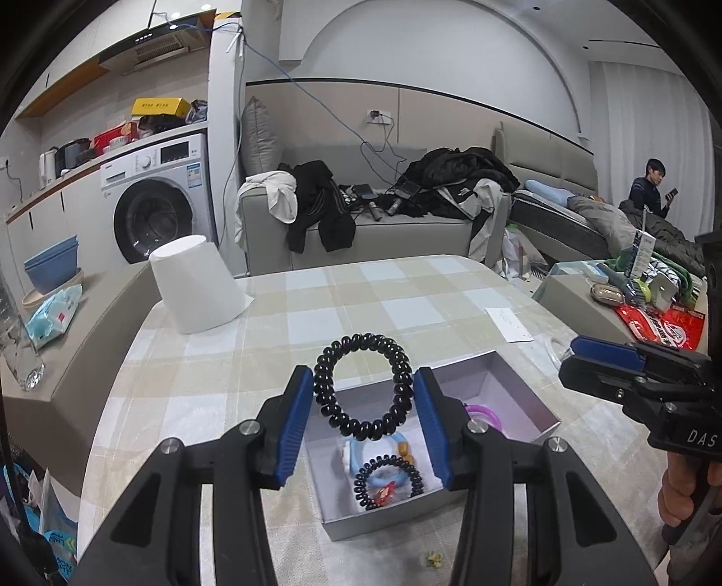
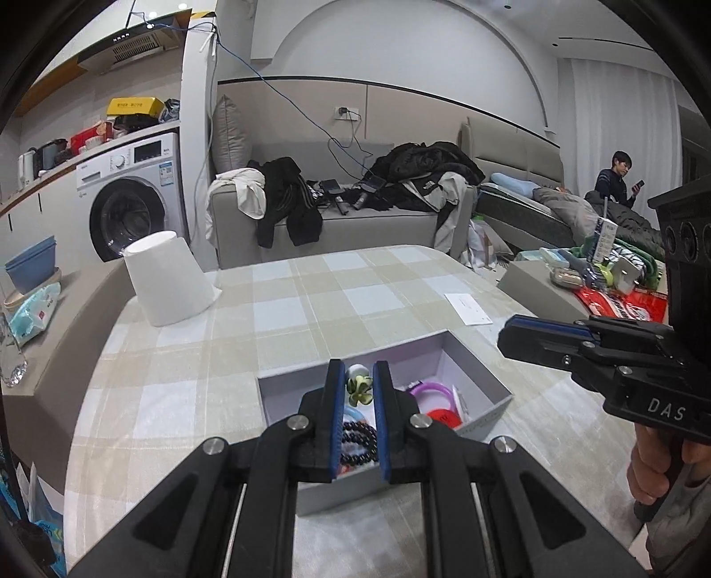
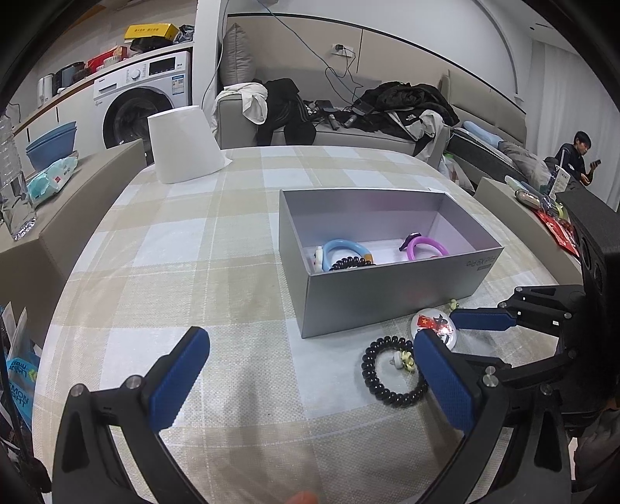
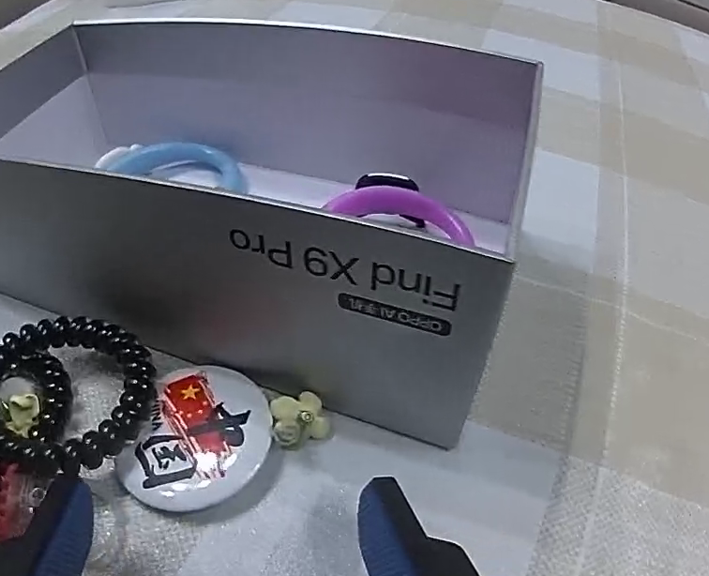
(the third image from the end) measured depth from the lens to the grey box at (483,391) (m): 0.213
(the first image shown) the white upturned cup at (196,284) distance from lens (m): 0.326
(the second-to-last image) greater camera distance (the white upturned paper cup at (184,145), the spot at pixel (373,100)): spot at pixel (373,100)
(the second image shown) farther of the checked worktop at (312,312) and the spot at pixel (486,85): spot at pixel (486,85)
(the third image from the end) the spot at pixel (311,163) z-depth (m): 1.505
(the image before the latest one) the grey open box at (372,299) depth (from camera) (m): 0.147
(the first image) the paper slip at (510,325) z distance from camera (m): 0.377
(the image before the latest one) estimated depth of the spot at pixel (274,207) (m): 0.285
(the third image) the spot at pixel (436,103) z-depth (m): 1.093
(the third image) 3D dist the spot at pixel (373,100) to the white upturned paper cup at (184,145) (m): 1.400
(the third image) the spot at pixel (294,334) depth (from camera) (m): 0.162
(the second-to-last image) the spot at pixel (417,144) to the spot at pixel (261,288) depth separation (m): 1.004
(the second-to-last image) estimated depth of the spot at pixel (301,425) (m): 0.116
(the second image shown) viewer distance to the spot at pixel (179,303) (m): 0.339
